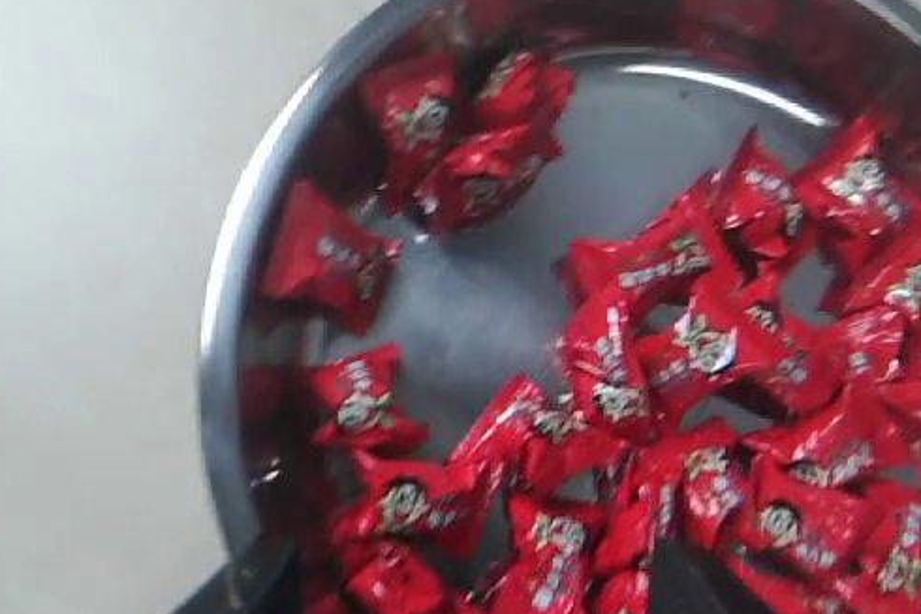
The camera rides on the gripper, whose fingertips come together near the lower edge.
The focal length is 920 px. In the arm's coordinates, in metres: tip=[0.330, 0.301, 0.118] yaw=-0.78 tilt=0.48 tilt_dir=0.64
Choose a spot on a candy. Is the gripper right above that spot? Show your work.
Candy: pixel (329, 263)
Where the gripper would land: (438, 537)
Gap right in the picture ≈ -0.029 m
Gap up in the picture ≈ 0.068 m
Picture right, in the arm's axes = (cos(yaw), sin(yaw)) = (cos(-0.78), sin(-0.78)) = (0.711, -0.703)
Picture up, in the arm's axes = (-sin(yaw), cos(yaw)) = (0.703, 0.711)
Move = gap right × picture right + gap up × picture up = -0.029 × (0.711, -0.703) + 0.068 × (0.703, 0.711) = (0.027, 0.069) m
Goal = tip + move = (0.330, 0.301) + (0.027, 0.069) = (0.357, 0.370) m
Length of the move = √(0.027² + 0.069²) = 0.074 m
Lined up (within 0.02 m)? 0.074 ≥ 0.02, so no
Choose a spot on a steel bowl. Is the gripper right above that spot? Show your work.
Steel bowl: pixel (694, 47)
Where the gripper would land: (438, 537)
Gap right in the picture ≈ 0.074 m
Gap up in the picture ≈ 0.142 m
Picture right, in the arm's axes = (cos(yaw), sin(yaw)) = (cos(-0.78), sin(-0.78)) = (0.711, -0.703)
Picture up, in the arm's axes = (-sin(yaw), cos(yaw)) = (0.703, 0.711)
Move = gap right × picture right + gap up × picture up = 0.074 × (0.711, -0.703) + 0.142 × (0.703, 0.711) = (0.152, 0.049) m
Goal = tip + move = (0.330, 0.301) + (0.152, 0.049) = (0.482, 0.350) m
Length of the move = √(0.152² + 0.049²) = 0.160 m
Lined up (within 0.02 m)? 0.160 ≥ 0.02, so no
